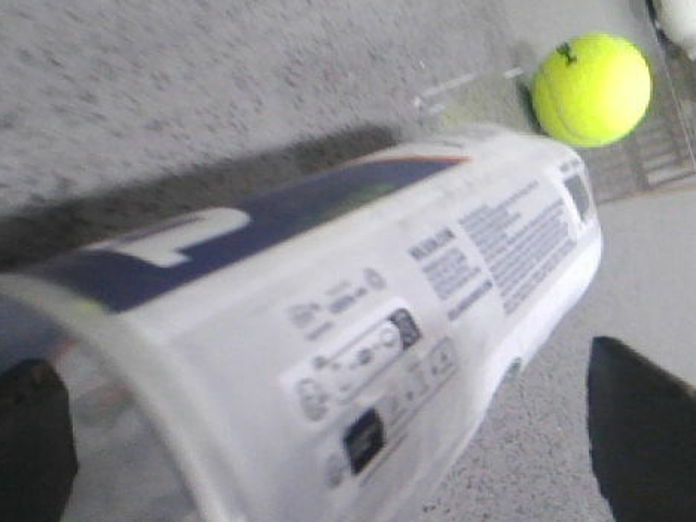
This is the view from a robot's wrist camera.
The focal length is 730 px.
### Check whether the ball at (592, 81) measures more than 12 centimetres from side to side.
No

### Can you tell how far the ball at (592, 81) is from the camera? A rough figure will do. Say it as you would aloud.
Forty centimetres

